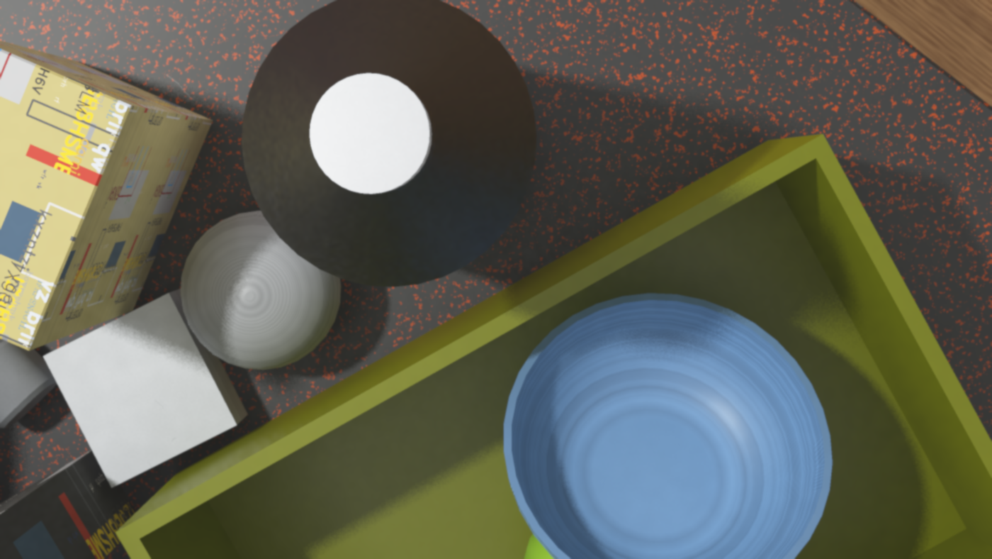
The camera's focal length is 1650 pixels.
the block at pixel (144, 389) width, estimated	2.5 inches
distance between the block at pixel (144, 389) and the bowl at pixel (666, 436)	8.7 inches
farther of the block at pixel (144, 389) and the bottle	The block
